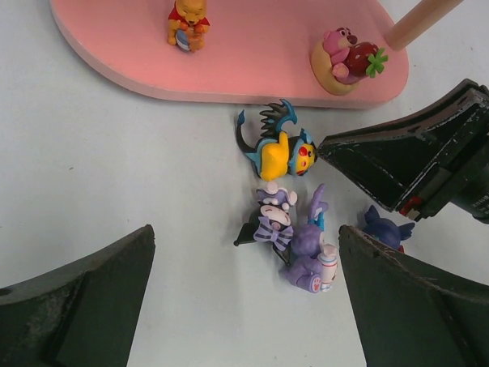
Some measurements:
Input: Which way is the small toy at (189, 24) from the fingertips, left or right, and how far?
Output: left 4.3 cm
